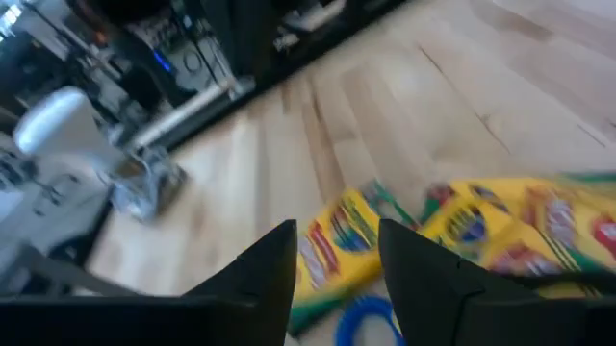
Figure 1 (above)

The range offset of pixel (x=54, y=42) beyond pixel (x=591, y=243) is three hundred forty-two centimetres.
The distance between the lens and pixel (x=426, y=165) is twenty-four centimetres.
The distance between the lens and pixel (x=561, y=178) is eighteen centimetres.
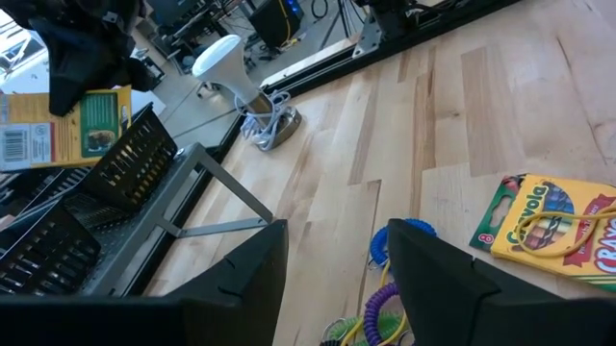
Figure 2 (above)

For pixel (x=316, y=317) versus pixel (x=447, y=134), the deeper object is pixel (x=447, y=134).
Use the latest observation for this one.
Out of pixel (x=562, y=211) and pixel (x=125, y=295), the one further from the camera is pixel (x=125, y=295).
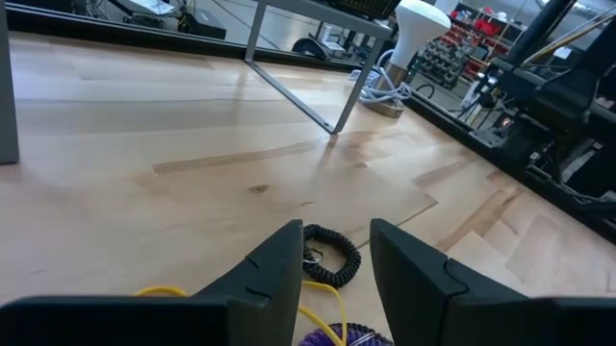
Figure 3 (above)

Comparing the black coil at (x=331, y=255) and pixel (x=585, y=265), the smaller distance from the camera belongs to the black coil at (x=331, y=255).
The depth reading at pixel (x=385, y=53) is fifty-five centimetres.
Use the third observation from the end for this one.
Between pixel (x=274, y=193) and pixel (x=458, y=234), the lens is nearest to pixel (x=458, y=234).
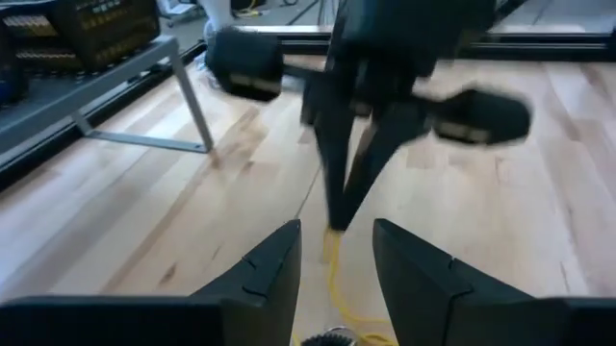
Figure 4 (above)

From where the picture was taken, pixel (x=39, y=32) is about twenty-one centimetres away.
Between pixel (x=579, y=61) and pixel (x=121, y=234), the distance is sixty-six centimetres.
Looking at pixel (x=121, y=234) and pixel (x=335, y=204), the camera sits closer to pixel (x=335, y=204).
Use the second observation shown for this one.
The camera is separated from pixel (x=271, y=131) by fifty-three centimetres.
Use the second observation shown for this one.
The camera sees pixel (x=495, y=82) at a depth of thirty-four centimetres.
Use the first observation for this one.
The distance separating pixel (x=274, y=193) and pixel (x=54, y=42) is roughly four hundred sixty-four centimetres.
